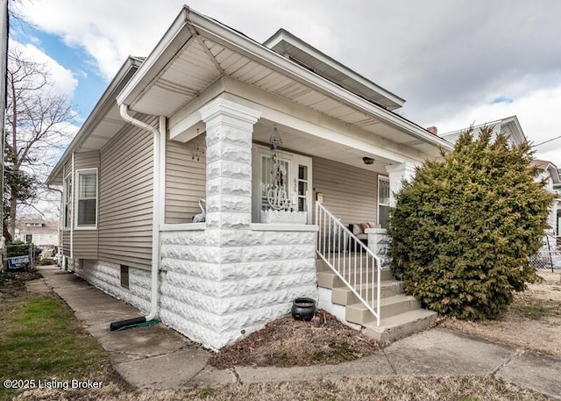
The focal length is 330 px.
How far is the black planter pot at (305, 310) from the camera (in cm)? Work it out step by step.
Opposite edges: (291, 309), (316, 309)
Actual span ≈ 30.8 cm
Apparent span = 316 - 291 = 25 px
Distance from the camera = focal length · actual span / apparent span = 330 · 30.8 / 25 = 406.6 cm
